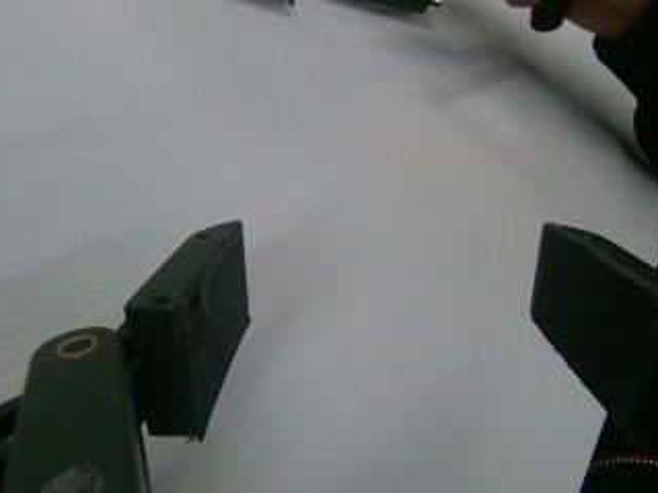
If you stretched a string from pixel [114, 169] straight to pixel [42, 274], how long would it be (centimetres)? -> 4.4
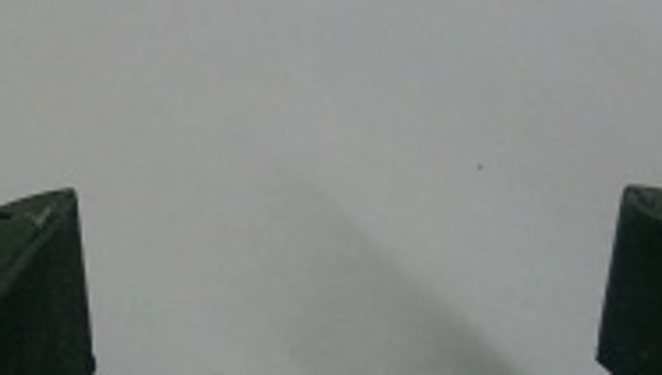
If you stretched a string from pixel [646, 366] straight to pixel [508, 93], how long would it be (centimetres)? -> 8.3
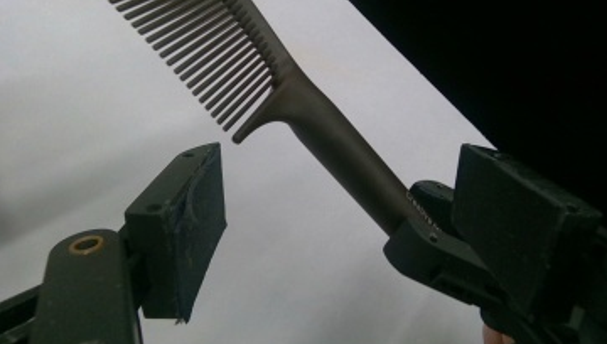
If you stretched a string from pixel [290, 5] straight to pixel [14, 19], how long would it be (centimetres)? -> 23.9
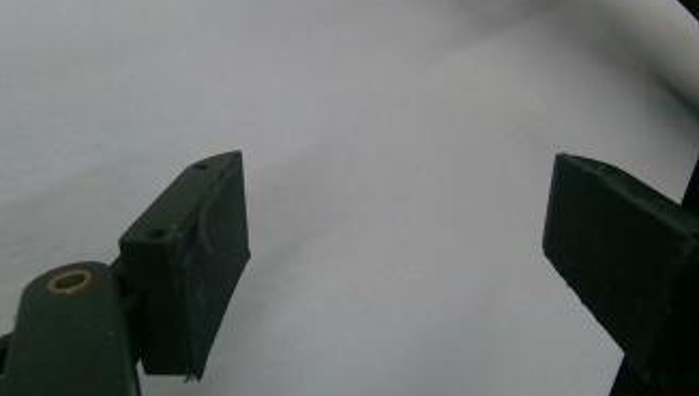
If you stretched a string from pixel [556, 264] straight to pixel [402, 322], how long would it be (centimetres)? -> 6.7
